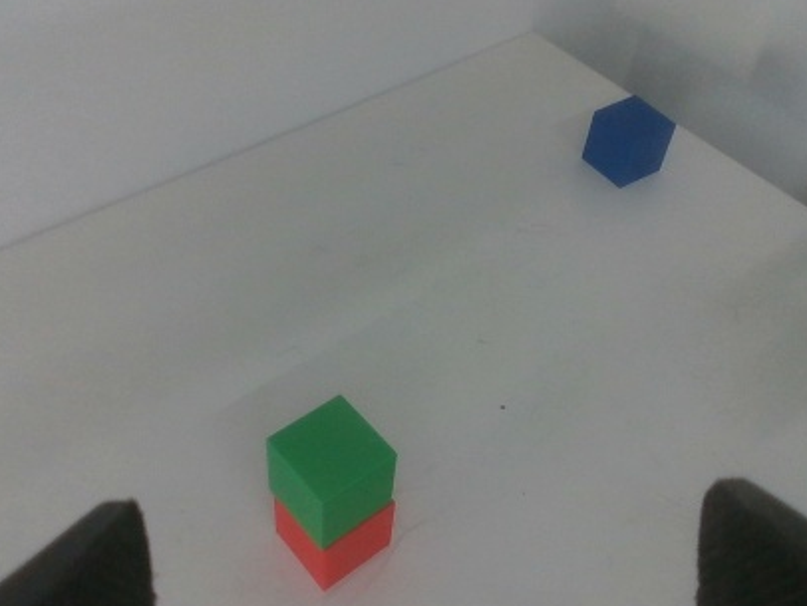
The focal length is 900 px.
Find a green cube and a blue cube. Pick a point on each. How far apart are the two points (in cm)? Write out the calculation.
Green cube: at (330, 457), depth: about 47.0 cm
Blue cube: at (631, 130), depth: about 79.7 cm
Difference in the image plane: about 34.1 cm
Depth difference = 79.7 - 47.0 = 32.7 cm
Straight-line distance = sqrt(difference in the image plane^2 + depth difference^2) = sqrt(34.1^2 + 32.7^2) = 47.2 cm
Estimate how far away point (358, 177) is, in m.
0.83
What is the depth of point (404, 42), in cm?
86.3
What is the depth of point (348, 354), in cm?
68.8
